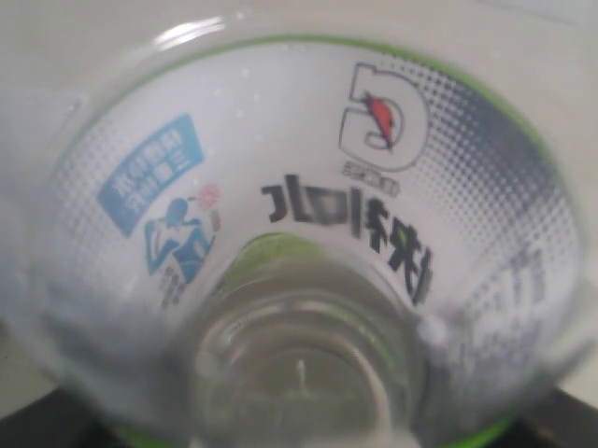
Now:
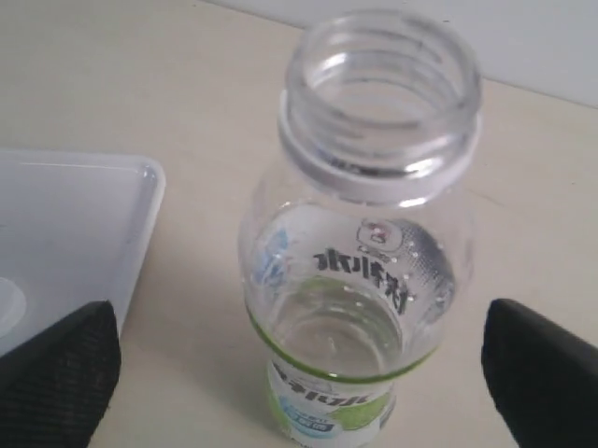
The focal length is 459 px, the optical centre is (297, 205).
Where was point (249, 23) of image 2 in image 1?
out of view
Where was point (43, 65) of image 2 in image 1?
out of view
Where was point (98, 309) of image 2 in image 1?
on the gripper
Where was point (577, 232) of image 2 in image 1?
out of view
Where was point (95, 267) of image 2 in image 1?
out of view
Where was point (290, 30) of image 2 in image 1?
out of view
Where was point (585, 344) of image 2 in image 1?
on the gripper
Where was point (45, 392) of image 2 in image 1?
on the gripper
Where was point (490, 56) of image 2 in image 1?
out of view
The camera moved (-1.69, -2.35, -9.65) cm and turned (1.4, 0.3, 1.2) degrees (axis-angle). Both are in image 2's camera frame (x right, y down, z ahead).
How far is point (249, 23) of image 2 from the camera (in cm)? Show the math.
Match in image 1: out of view, so can't triangulate
Estimated depth ≈ 51.8 cm
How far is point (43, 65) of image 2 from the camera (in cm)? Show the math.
Match in image 1: out of view, so can't triangulate
Estimated depth ≈ 46.3 cm
